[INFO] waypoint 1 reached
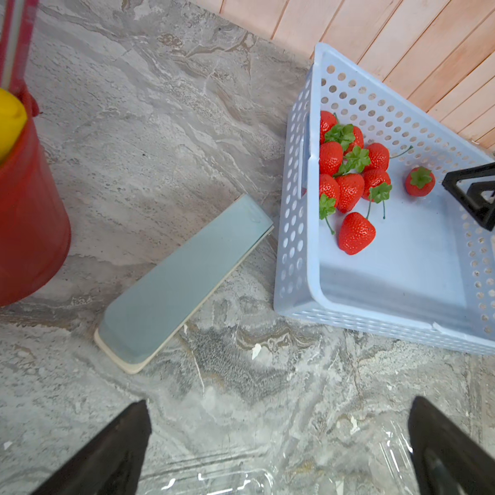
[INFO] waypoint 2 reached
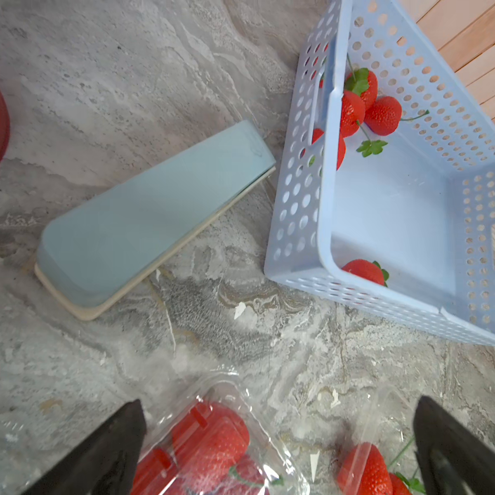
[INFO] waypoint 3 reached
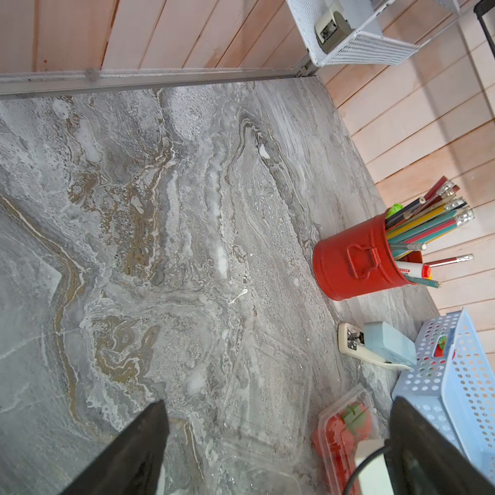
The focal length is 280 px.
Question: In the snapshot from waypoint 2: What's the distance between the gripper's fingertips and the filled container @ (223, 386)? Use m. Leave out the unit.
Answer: 0.108

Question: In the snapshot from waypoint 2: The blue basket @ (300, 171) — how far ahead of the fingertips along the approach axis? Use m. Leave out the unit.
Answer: 0.147

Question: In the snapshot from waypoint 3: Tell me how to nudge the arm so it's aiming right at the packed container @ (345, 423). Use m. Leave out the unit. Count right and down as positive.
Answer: +0.075, +0.206

